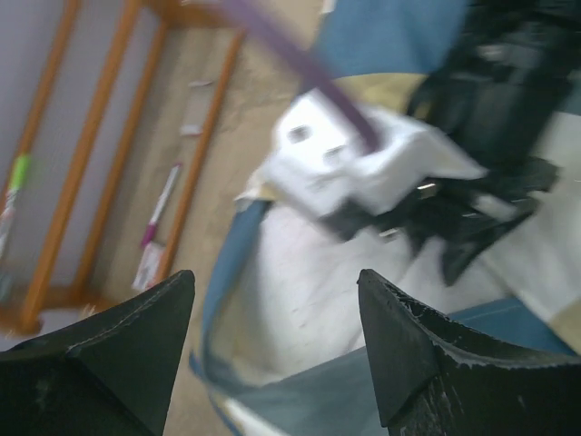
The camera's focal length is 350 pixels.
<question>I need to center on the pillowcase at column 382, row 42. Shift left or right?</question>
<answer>It's right for the pillowcase at column 382, row 42.</answer>
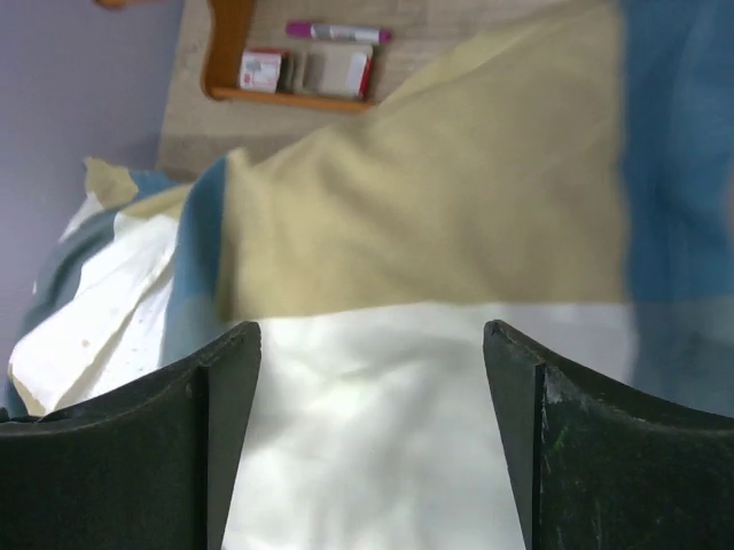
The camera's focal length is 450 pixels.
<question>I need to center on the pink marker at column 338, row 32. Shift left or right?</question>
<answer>It's left for the pink marker at column 338, row 32.</answer>
